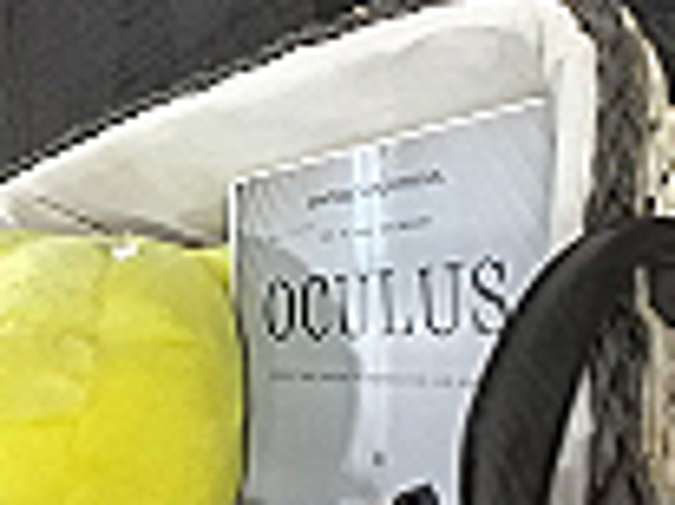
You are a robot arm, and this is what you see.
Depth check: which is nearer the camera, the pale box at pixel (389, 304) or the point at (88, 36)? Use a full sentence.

Checking the pale box at pixel (389, 304) against the point at (88, 36), the one with less depth is the pale box at pixel (389, 304).

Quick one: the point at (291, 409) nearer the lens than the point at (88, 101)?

yes

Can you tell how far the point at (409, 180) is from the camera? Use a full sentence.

The point at (409, 180) sits 21.1cm from the camera.

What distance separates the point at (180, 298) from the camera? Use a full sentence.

The distance between the lens and the point at (180, 298) is 23.9cm.

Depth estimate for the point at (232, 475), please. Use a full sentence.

From the lens, the point at (232, 475) is about 23.4cm away.

